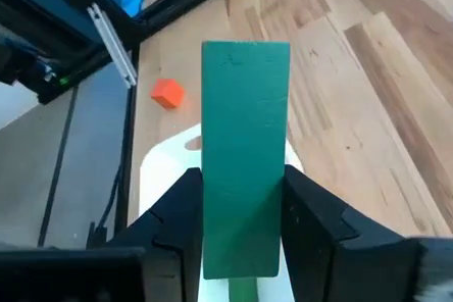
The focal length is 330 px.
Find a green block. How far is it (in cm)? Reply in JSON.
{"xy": [246, 155], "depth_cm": 9.6}
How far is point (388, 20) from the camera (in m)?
0.347
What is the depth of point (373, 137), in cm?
29.5
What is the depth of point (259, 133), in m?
0.096
